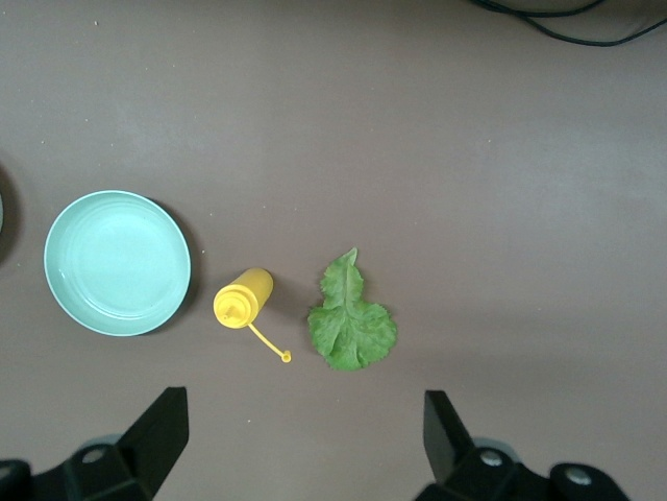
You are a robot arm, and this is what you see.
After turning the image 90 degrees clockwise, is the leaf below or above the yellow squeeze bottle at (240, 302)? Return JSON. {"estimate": "below"}
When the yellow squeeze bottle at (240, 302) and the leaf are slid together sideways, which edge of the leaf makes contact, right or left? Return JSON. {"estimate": "left"}
